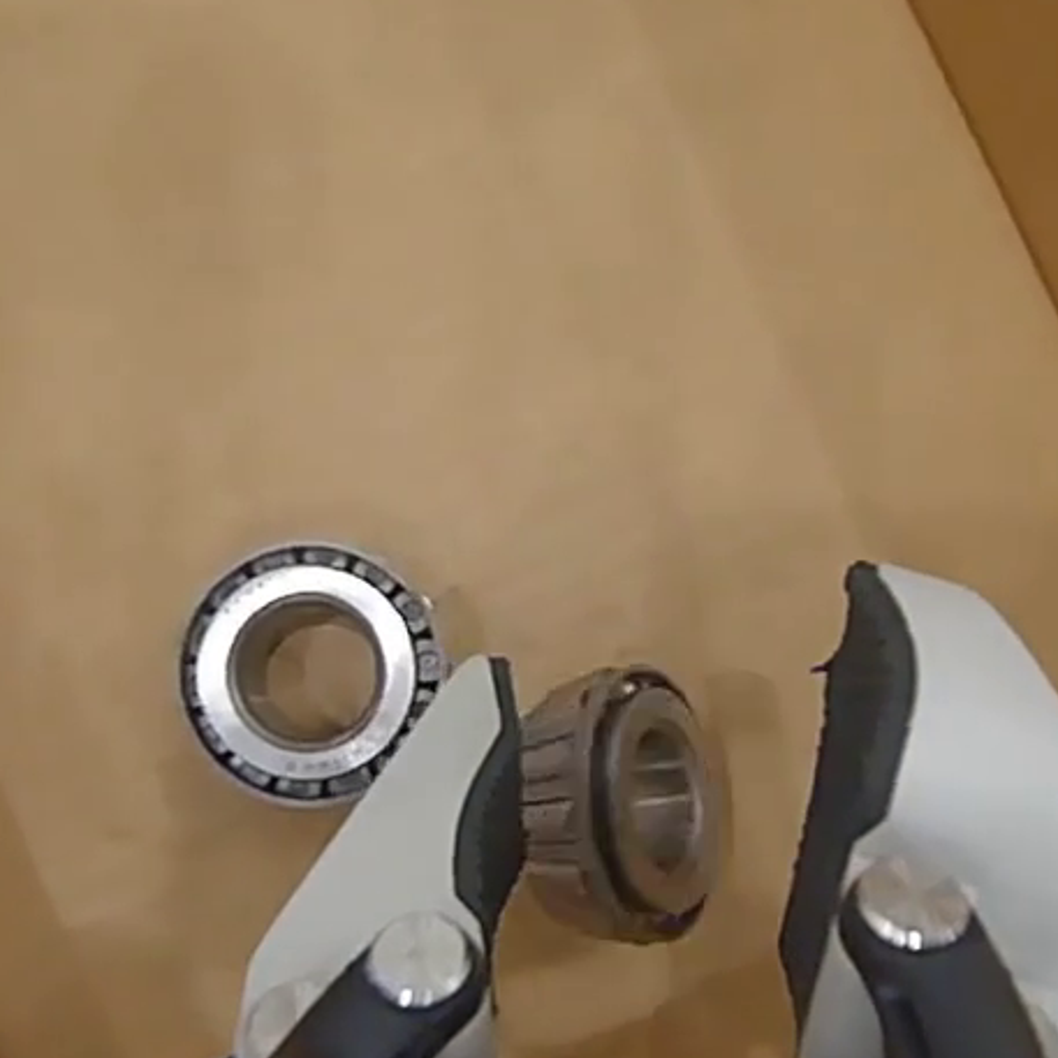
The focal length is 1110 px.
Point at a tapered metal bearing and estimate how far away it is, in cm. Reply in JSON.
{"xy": [614, 806], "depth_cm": 12.7}
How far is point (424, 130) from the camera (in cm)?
17.2
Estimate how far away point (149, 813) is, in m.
0.165
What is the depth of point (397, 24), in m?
0.173
